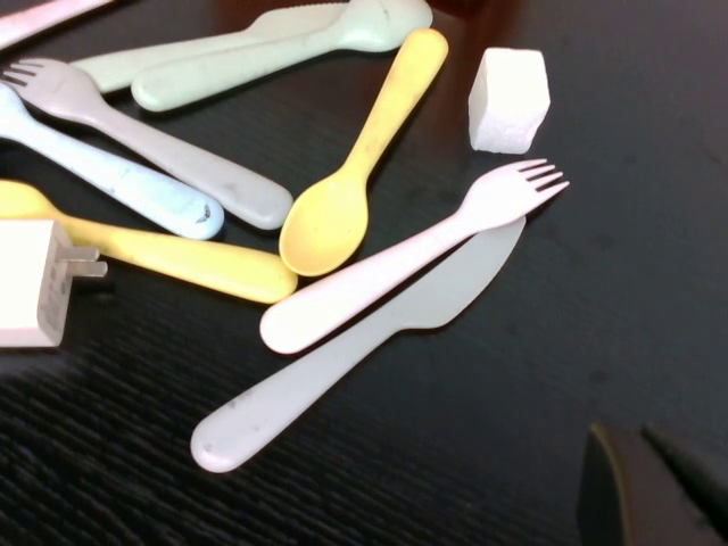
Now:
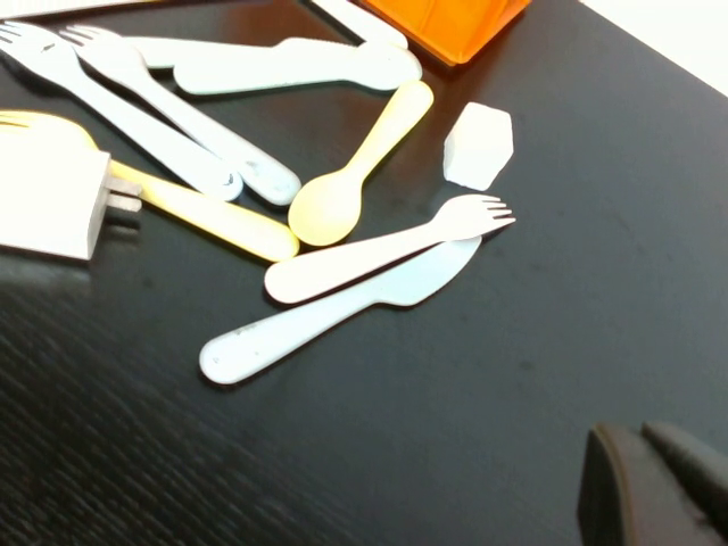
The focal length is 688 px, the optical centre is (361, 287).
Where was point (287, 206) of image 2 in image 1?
[278, 230]
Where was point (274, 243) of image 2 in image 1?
[267, 281]
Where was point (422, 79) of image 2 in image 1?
[432, 24]
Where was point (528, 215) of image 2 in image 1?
[585, 173]
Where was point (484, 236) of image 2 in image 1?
[528, 214]
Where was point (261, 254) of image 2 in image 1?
[253, 297]
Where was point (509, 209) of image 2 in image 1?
[558, 172]
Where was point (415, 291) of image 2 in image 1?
[446, 307]
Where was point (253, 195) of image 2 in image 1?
[238, 222]
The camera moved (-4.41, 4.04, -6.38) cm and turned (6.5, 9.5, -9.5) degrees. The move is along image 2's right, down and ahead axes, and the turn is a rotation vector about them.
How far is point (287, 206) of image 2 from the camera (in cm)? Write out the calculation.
Same point in image 1: (278, 230)
Lens distortion: small
With the camera's turn undone = (278, 230) rotated by (-6.5, -9.5, 9.5) degrees = (164, 284)
Shift in x = 164 − 287 = -123 px
Pixels from centre = 164 − 361 = -197 px
Depth = (focal length × move right − pixels from centre × move ahead) / shift = (688 × (-4.41) − (-197) × (-6.38)) / (-123) = (-3034.08 − 1256.86) / (-123) = -4290.94 / (-123) = 34.9 cm
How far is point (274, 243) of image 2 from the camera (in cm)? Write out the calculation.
Same point in image 1: (267, 281)
Lens distortion: small
With the camera's turn undone = (267, 281) rotated by (-6.5, -9.5, 9.5) degrees = (143, 335)
Shift in x = 143 − 274 = -131 px
Pixels from centre = 143 − 361 = -218 px
Depth = (focal length × move right − pixels from centre × move ahead) / shift = (688 × (-4.41) − (-218) × (-6.38)) / (-131) = (-3034.08 − 1390.84) / (-131) = -4424.92 / (-131) = 33.8 cm
